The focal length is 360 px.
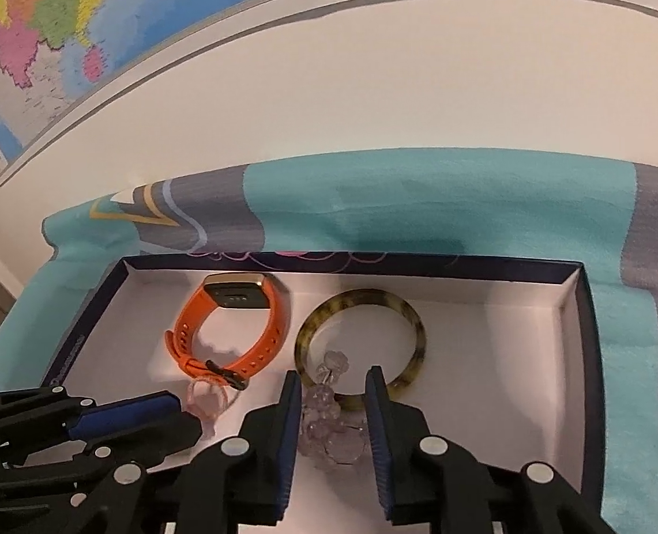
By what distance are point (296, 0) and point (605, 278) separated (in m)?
0.23

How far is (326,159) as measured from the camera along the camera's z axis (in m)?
0.22

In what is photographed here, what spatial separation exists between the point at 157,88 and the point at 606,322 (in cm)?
32.1

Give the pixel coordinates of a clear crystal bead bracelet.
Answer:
(329, 424)

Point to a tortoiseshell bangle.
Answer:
(363, 339)

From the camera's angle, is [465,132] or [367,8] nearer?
[367,8]

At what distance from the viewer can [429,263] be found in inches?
6.05

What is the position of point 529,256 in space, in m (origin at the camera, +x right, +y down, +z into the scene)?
(0.121, -0.008, 0.190)

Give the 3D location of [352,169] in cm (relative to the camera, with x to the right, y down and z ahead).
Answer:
(1.4, -6.0, 21.2)

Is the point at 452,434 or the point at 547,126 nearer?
the point at 452,434

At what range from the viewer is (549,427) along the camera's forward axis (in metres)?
0.11

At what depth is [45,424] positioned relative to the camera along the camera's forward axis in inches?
4.31

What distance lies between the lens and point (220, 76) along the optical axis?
0.20 meters

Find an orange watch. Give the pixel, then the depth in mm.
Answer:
[237,332], 192 mm

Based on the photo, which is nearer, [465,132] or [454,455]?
[454,455]

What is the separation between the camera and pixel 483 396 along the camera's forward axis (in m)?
0.13

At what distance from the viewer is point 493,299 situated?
152 mm

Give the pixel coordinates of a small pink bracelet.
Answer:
(209, 400)

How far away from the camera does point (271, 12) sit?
16.2 cm

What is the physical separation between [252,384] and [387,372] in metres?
0.07

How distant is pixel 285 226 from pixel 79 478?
8.06 inches
